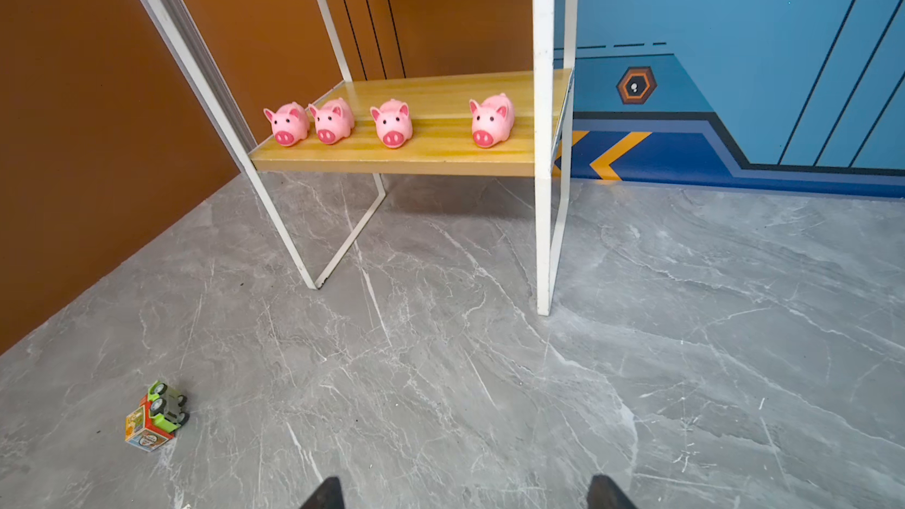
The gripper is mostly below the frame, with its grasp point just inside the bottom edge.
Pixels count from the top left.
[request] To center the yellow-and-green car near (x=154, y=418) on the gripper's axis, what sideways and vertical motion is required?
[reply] Left: 28.0 cm; down: 16.4 cm.
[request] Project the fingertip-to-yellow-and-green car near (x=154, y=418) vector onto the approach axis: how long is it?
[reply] Roughly 18.7 cm.
